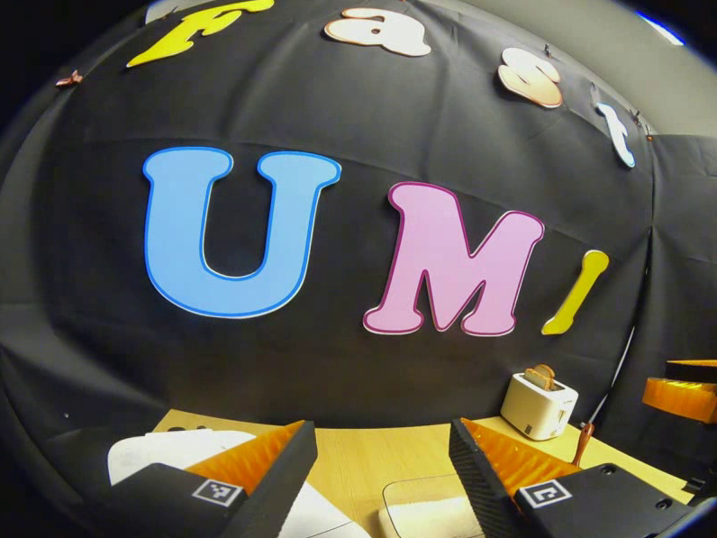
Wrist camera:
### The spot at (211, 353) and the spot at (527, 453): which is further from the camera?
spot at (211, 353)

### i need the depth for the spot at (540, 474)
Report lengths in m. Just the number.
0.06

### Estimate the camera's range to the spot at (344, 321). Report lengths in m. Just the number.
0.49

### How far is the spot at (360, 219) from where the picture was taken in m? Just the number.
0.46

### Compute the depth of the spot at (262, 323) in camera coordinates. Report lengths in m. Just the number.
0.47

